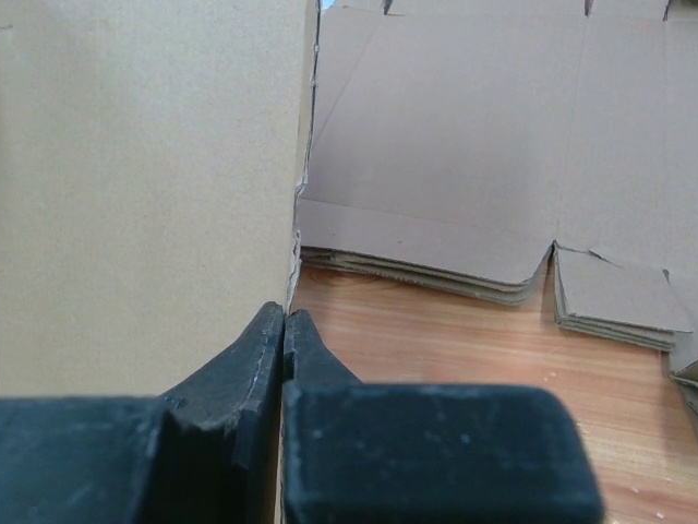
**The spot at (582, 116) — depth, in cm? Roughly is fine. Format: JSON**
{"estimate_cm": 35}

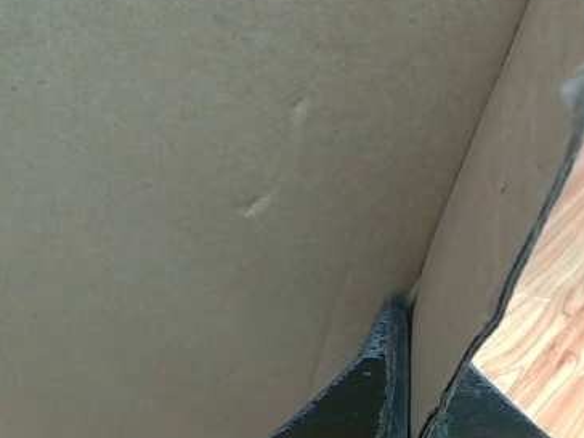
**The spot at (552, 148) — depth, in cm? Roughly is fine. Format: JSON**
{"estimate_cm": 7}

